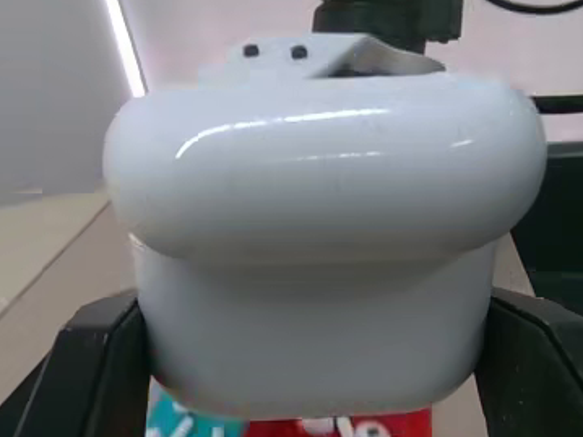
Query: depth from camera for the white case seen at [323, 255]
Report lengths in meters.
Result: 0.07 meters
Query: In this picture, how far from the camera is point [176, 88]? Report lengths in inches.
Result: 3 inches
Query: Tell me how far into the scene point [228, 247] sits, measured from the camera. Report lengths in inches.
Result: 3 inches
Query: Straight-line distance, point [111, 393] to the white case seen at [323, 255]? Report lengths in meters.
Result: 0.03 meters
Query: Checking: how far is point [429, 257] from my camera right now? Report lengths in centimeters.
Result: 8 centimeters
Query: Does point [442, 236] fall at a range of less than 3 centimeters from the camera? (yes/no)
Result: no
